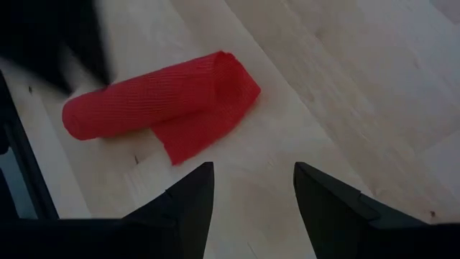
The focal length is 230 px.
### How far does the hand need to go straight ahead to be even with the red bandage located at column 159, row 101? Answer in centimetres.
Approximately 8.3 cm

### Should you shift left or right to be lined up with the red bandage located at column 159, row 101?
Left

